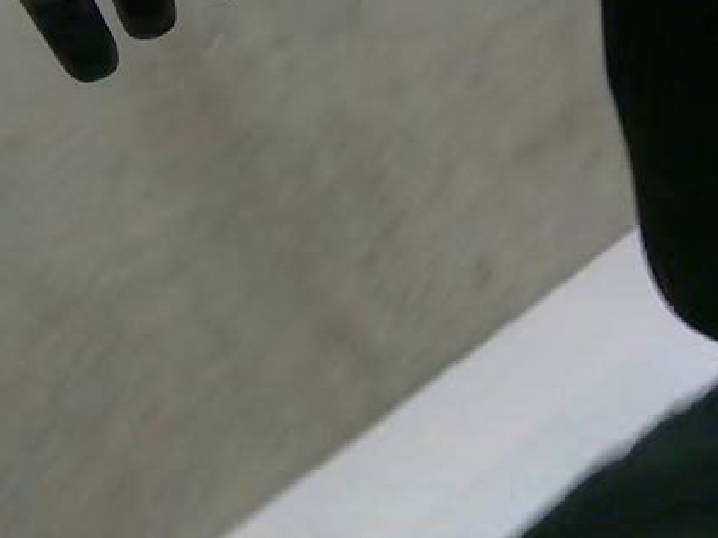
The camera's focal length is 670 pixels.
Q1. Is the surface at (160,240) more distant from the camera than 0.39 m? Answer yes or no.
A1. yes

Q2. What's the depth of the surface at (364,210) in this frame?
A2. 0.678 m

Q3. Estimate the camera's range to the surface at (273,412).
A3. 0.654 m

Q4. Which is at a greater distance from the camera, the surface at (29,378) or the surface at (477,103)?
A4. the surface at (477,103)

